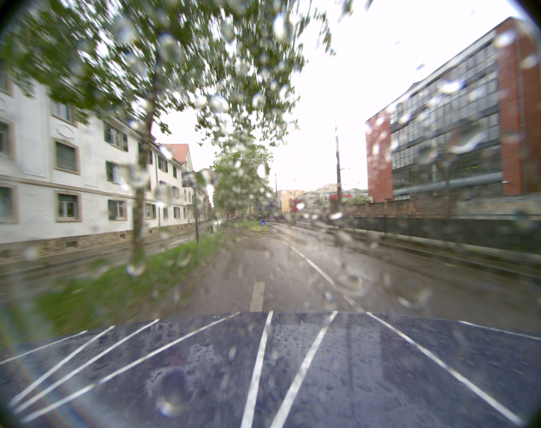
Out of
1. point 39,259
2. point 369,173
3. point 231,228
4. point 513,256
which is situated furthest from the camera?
point 369,173

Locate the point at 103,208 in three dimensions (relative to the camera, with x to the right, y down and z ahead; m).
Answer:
(-12.35, -0.59, 13.99)

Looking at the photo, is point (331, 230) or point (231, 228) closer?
point (331, 230)

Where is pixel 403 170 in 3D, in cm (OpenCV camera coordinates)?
(1916, -666, 2757)

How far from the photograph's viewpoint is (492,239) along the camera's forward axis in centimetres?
474

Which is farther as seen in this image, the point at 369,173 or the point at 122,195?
the point at 369,173

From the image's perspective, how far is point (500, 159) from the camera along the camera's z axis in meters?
17.8

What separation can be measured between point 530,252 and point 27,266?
16.7 meters

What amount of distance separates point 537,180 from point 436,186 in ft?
23.9

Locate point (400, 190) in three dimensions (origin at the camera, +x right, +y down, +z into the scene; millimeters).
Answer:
(19391, -3870, 28615)

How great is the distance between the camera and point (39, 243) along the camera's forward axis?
9.65 metres

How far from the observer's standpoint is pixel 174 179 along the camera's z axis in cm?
2732

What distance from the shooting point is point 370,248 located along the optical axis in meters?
8.60

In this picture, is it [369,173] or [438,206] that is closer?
[438,206]

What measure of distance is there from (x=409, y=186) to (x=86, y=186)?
3498cm

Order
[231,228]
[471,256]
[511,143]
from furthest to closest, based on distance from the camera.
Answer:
[231,228] > [511,143] > [471,256]

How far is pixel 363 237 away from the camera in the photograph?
10402mm

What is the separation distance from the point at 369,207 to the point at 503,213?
44.6ft

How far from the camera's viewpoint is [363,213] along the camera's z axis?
87.1 feet

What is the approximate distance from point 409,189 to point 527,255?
2741 cm

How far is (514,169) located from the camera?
16909 millimetres

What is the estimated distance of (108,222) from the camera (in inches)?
568

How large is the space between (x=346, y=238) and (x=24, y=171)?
16958 mm
